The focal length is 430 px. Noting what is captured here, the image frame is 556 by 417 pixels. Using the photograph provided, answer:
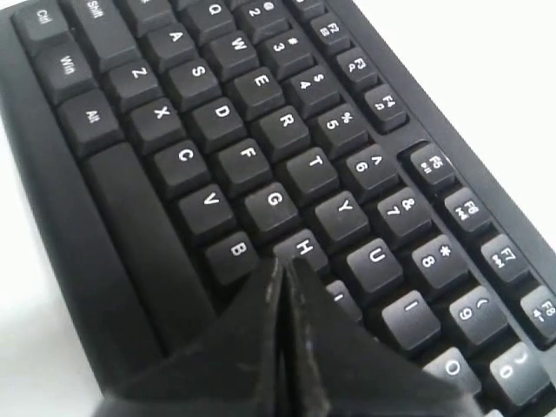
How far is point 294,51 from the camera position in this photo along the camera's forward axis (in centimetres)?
16.5

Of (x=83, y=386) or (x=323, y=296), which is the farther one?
(x=83, y=386)

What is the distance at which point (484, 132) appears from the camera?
18.1cm

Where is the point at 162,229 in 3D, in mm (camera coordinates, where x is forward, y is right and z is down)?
(138, -37, 12)

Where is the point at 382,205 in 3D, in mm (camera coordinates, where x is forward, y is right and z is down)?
(143, 35, 5)

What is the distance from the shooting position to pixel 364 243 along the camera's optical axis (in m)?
0.139

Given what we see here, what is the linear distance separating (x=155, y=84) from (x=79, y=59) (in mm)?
30

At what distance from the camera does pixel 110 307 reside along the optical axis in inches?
5.18

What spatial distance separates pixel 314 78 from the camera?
0.161 m

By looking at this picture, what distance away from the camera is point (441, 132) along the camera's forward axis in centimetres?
15.9

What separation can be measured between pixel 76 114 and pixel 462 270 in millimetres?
140

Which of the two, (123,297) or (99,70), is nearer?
(123,297)

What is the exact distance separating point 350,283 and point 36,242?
11.0 centimetres

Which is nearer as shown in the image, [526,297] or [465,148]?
[526,297]

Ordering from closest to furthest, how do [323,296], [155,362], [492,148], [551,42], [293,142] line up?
[323,296] → [155,362] → [293,142] → [492,148] → [551,42]

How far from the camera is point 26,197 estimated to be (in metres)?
0.157

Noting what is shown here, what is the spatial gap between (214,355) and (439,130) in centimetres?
12.5

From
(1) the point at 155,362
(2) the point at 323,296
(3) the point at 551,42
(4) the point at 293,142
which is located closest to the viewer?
(2) the point at 323,296

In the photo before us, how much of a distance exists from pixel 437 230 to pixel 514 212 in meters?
0.030

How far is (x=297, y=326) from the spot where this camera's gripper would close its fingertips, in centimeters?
4.0

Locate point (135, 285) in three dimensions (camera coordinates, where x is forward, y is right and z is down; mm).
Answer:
(134, -44, 29)

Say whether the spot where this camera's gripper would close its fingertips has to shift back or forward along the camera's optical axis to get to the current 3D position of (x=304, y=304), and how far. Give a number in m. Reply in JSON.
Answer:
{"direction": "back", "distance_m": 0.032}

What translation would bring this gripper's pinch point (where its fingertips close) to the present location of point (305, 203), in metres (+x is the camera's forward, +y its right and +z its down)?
(0.024, 0.008, -0.030)

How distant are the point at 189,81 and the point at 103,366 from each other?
0.099 metres

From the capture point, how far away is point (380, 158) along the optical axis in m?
0.150

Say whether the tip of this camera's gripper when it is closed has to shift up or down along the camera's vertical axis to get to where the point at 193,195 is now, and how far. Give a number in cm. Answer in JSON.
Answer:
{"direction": "up", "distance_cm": 3.3}

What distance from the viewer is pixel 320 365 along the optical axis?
6.4cm
